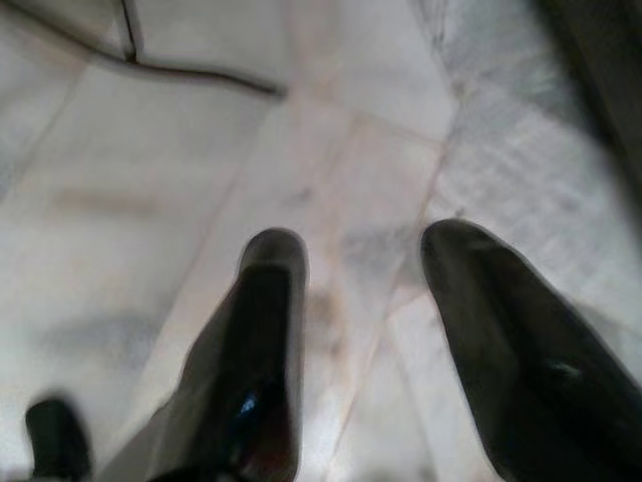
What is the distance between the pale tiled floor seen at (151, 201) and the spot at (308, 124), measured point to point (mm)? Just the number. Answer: 292
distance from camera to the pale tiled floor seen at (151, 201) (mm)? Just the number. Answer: 656
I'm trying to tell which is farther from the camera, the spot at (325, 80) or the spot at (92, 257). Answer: spot at (325, 80)
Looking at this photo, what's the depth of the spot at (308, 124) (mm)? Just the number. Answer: 703
